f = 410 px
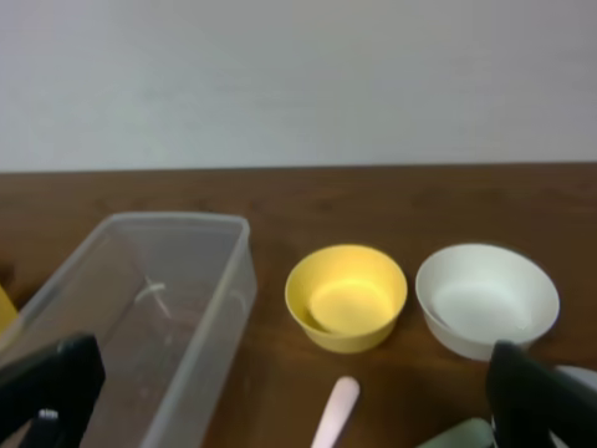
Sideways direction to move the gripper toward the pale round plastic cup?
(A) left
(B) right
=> (B)
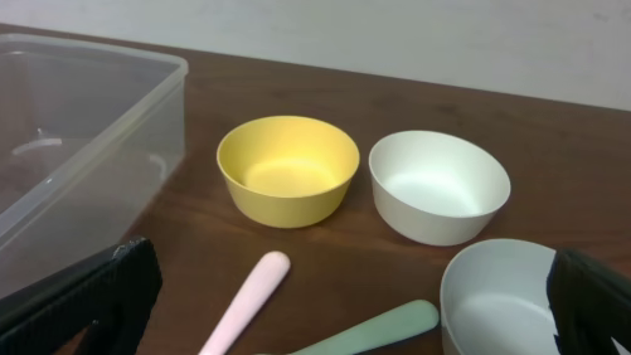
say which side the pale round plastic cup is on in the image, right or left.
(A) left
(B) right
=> (B)
